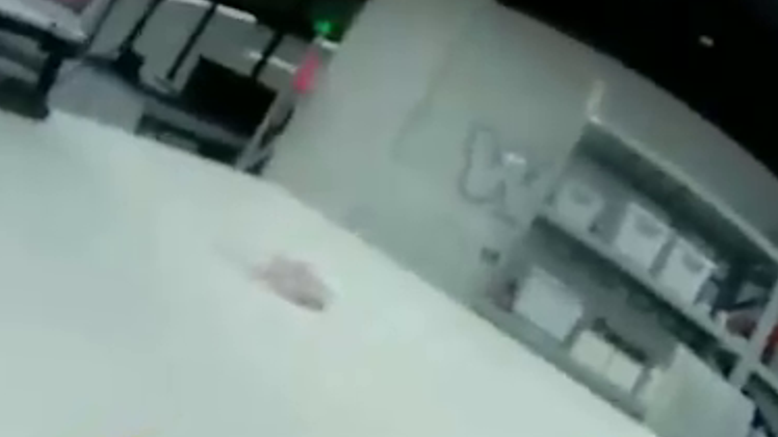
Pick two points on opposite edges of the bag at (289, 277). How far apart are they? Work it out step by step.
Actual size ≈ 8.8 cm
Endpoints: (259, 263), (332, 299)
Size in the image = √((332 − 259)² + (299 − 263)²) = 81 px
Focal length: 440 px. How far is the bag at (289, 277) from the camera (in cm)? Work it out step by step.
Distance from the camera = focal length × actual size ÷ size in the image = 440 × 8.8 ÷ 81 = 47.8 cm
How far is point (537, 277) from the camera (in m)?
2.39
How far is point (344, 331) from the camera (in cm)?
44.9
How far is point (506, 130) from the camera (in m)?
2.83
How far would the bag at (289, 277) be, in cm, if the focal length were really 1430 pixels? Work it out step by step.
Distance from the camera = focal length × actual size ÷ size in the image = 1430 × 8.8 ÷ 81 = 155.4 cm
